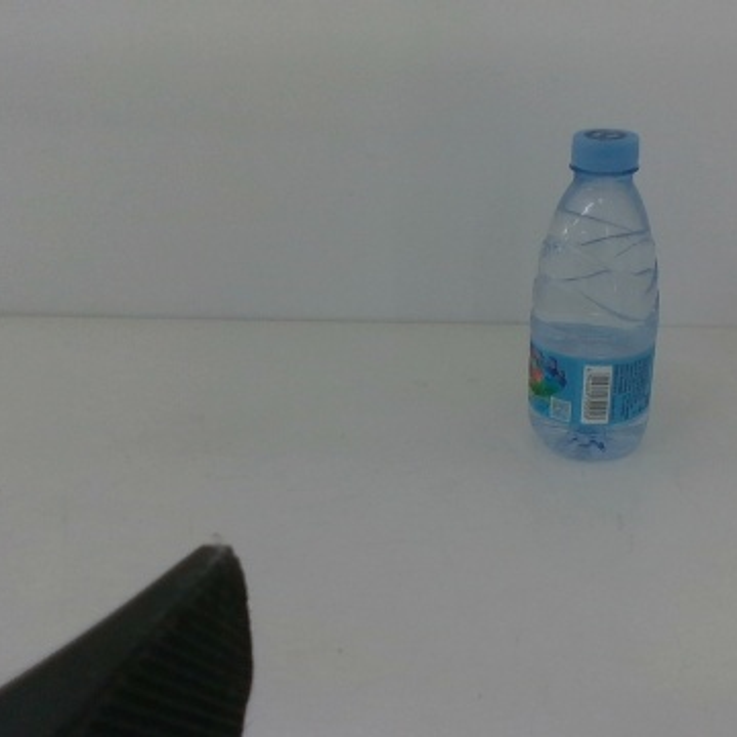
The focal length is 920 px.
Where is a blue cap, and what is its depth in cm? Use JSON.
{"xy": [602, 152], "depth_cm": 42.5}
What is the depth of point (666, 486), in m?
0.468
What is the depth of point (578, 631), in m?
0.371
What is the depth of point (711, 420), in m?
0.531
